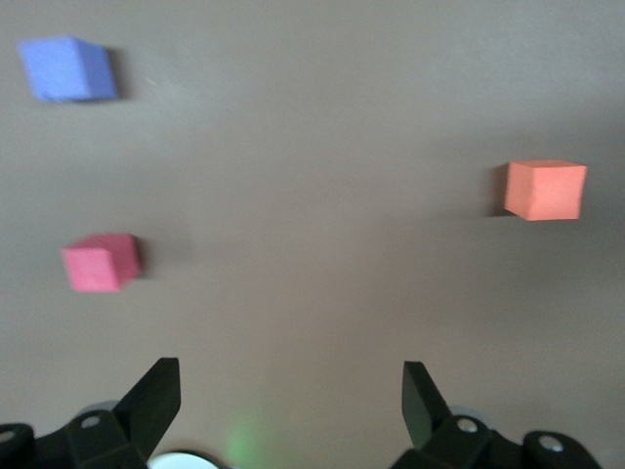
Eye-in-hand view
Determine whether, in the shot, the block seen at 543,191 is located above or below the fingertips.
above

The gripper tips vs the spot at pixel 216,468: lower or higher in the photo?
higher

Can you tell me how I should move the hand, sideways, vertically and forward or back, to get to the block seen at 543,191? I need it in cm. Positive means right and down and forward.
(27.1, -9.3, 27.6)

